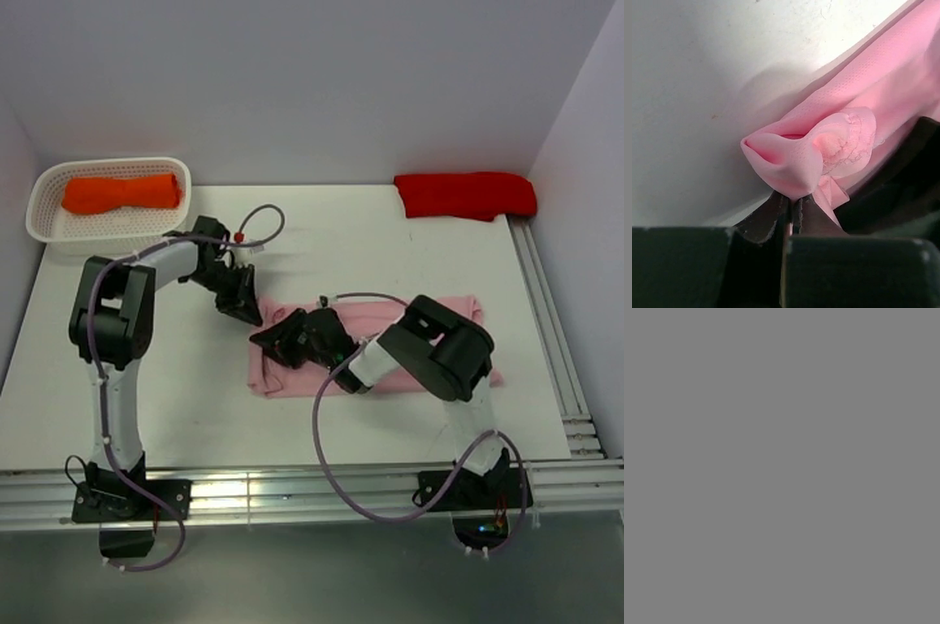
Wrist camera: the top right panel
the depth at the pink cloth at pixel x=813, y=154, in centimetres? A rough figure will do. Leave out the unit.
12
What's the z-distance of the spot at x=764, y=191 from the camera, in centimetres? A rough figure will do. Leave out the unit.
14
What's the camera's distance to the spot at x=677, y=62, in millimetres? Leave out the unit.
85
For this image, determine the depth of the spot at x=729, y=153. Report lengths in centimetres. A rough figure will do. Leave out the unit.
12
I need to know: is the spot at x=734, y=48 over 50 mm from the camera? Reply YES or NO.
YES
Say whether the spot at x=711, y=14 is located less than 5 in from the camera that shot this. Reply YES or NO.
YES
